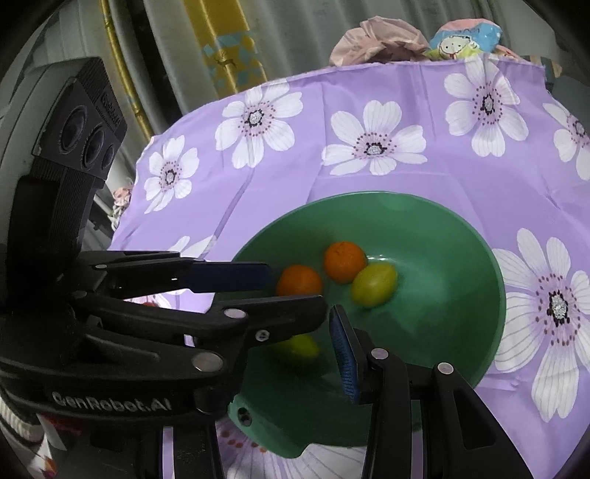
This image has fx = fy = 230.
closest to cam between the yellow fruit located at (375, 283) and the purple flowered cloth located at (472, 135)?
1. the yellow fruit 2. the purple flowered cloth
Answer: 1
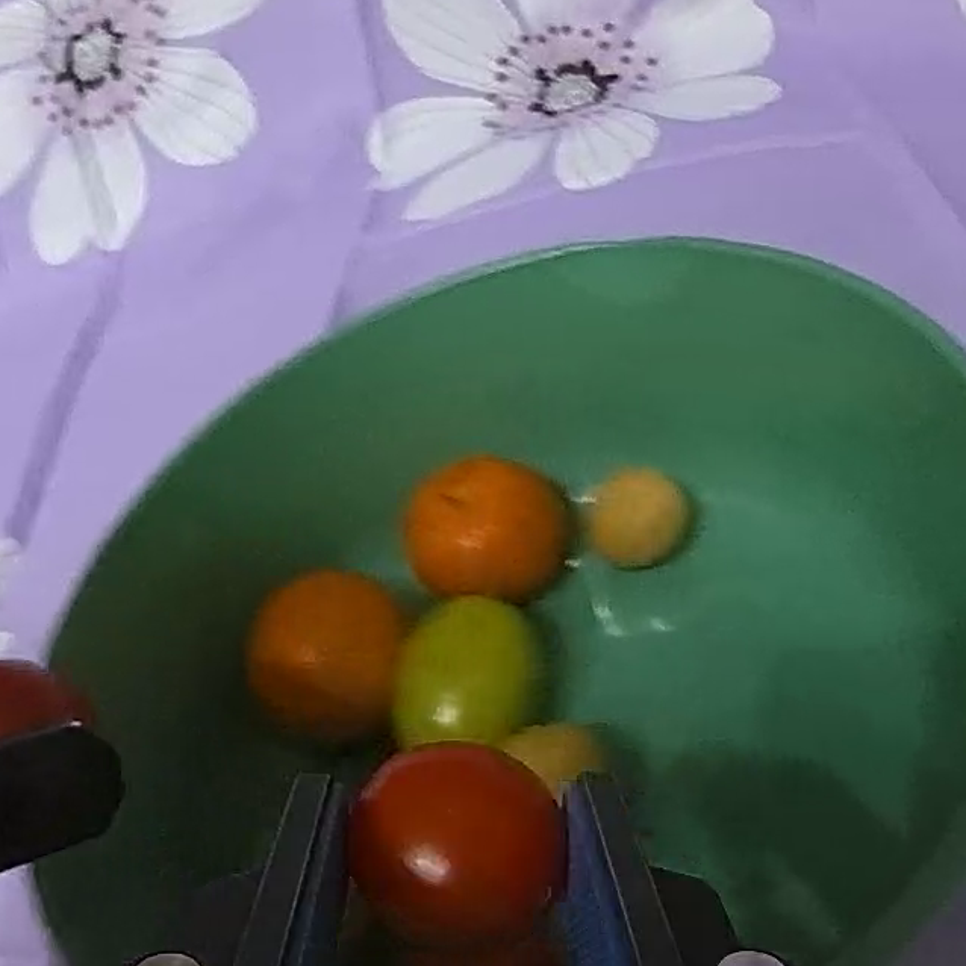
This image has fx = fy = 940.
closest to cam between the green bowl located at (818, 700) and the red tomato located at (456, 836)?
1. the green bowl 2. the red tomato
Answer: 2
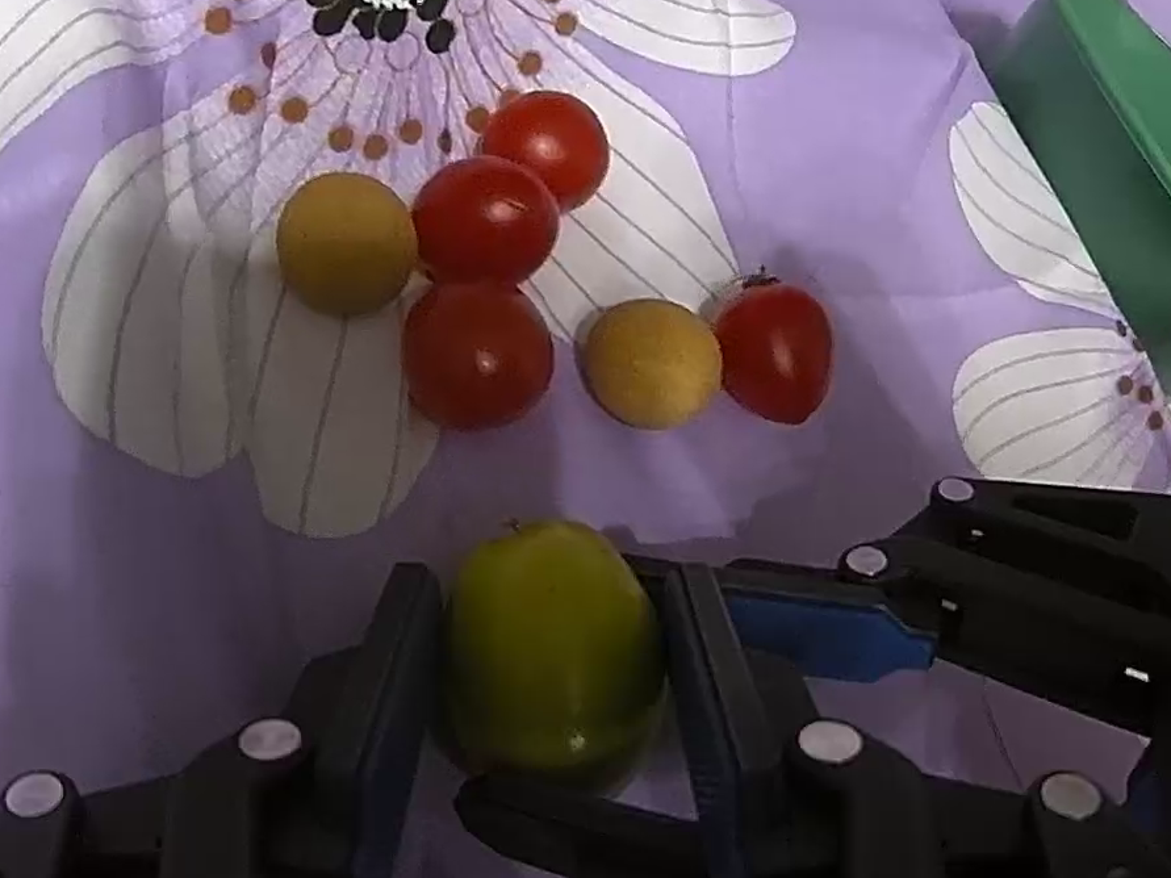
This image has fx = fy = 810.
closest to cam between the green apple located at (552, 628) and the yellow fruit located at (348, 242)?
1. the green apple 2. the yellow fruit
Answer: 1
